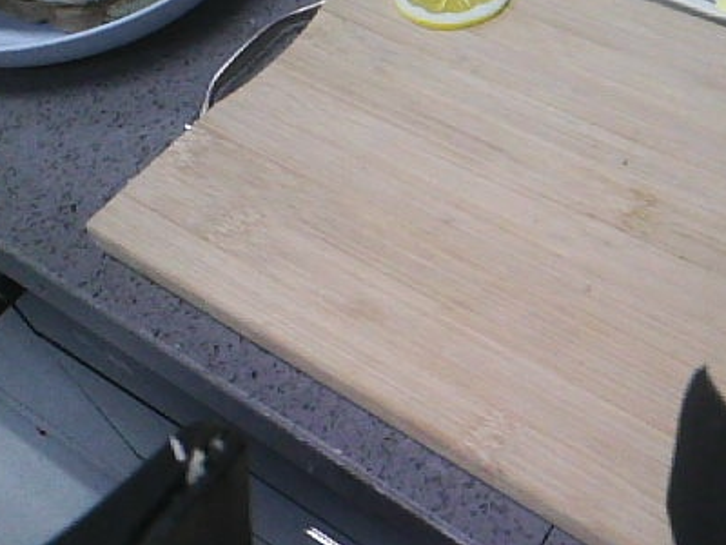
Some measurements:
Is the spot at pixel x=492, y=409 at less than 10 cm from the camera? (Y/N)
N
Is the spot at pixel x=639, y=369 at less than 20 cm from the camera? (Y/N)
N
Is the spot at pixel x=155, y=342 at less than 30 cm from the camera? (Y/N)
N
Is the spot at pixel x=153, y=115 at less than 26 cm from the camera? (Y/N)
N
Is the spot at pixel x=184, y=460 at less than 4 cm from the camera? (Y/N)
N
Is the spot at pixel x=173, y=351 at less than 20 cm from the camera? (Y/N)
N
